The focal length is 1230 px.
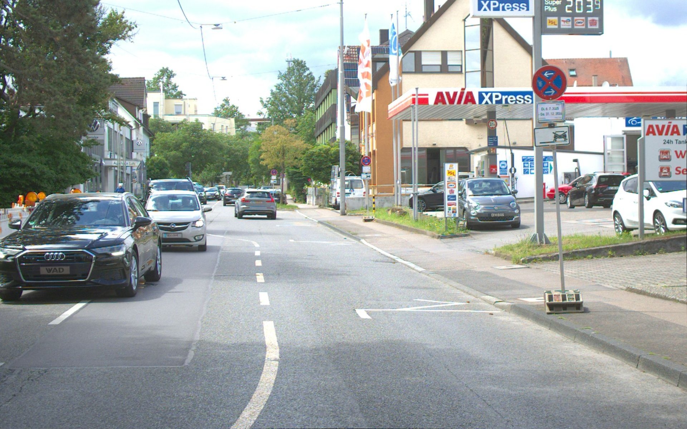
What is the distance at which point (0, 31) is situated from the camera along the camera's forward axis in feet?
157

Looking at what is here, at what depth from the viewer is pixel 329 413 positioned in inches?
325

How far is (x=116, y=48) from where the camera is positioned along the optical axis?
55.2m

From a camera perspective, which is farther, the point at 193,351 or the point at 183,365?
the point at 193,351

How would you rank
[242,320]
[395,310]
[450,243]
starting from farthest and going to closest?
1. [450,243]
2. [395,310]
3. [242,320]

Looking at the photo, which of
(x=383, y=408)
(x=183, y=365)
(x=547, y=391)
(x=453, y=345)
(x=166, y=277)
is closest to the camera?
(x=383, y=408)

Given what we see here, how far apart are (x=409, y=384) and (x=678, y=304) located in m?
6.81

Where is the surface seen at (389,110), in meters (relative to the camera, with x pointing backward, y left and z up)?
(-74.03, -2.90, 6.00)

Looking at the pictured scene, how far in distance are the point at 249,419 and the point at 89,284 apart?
349 inches

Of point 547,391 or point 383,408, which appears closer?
point 383,408

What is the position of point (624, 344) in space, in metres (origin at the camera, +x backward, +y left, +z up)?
(-11.54, -2.67, -1.25)

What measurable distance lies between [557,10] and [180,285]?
10938 mm

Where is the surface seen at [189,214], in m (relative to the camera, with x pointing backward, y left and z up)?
(-29.28, 3.63, -0.10)

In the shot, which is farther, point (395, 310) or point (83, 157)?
point (83, 157)

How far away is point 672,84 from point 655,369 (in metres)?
36.7

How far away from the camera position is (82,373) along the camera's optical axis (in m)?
9.90

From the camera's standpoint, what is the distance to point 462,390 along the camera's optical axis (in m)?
9.37

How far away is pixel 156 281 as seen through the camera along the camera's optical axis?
765 inches

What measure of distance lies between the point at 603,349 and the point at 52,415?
5901mm

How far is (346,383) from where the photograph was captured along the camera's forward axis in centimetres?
943

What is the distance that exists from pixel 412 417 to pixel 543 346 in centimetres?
431

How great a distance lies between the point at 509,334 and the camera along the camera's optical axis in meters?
13.3

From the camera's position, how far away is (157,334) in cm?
1257
